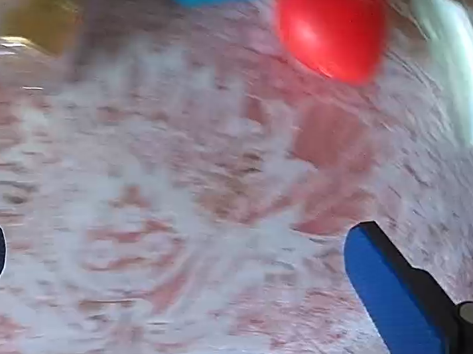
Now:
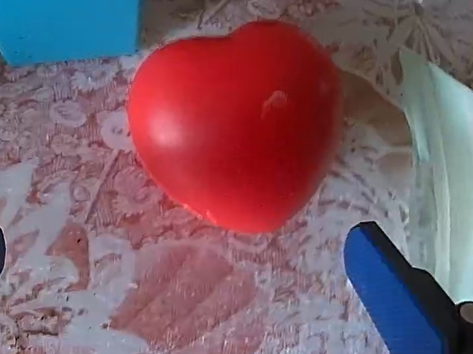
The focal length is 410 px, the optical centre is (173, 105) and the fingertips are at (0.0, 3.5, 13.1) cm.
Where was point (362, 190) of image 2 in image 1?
[402, 64]
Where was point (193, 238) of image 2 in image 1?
[321, 98]
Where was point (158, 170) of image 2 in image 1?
[303, 55]
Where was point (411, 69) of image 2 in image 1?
out of view
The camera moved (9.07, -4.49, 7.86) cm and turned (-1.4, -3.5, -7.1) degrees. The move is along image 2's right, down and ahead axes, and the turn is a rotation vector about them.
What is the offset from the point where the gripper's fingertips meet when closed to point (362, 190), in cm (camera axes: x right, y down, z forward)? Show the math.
Same point in image 1: (402, 64)
Lens distortion: too large to triangulate
Estimated depth: about 14.6 cm
Right of the camera: about 7.4 cm
Down from the camera: about 3.3 cm
Offset = (right, down, depth) - fingertips = (7.4, 3.3, 14.6) - (0.0, 3.5, 13.1) = (7.4, -0.2, 1.5) cm
Between the fingers? no
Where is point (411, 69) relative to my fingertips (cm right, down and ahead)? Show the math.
Same point in image 1: out of view, so can't triangulate
Estimated depth: about 13.9 cm
Right of the camera: about 9.2 cm
Down from the camera: about -1.4 cm
Offset = (right, down, depth) - fingertips = (9.2, -1.4, 13.9) - (0.0, 3.5, 13.1) = (9.2, -4.9, 0.8) cm
Between the fingers? no
